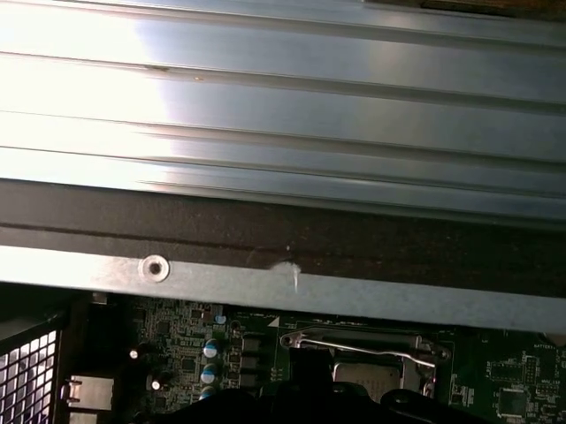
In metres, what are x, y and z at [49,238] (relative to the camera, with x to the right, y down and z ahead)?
(-0.041, 0.004, 0.061)

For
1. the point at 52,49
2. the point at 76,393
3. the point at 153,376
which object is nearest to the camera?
the point at 76,393

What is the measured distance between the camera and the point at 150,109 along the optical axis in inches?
9.52

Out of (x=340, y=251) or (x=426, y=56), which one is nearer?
(x=340, y=251)

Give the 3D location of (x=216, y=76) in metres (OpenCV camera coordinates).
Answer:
(-0.046, -0.097, 0.240)

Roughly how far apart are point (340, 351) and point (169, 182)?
15.9 cm

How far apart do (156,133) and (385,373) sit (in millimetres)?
214

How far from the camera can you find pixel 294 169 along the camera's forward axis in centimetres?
24.7

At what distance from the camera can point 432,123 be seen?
24.4 cm

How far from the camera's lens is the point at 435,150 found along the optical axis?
0.246 metres

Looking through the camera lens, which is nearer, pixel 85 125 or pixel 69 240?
pixel 69 240

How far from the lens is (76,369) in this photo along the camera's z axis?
0.605 ft

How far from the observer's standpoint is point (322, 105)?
0.796 feet

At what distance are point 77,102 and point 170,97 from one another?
0.065 m

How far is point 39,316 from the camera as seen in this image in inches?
5.35

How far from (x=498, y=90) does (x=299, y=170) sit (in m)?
0.149

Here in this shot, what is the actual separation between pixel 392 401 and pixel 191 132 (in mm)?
206

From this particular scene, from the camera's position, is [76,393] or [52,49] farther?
[52,49]

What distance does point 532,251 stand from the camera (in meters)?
0.062

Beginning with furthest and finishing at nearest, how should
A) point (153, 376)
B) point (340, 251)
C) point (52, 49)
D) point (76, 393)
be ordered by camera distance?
point (52, 49) → point (153, 376) → point (76, 393) → point (340, 251)

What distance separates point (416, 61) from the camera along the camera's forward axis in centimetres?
24.0

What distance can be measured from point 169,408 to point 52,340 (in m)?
0.081

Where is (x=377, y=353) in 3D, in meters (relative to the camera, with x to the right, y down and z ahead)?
(0.056, 0.081, 0.207)
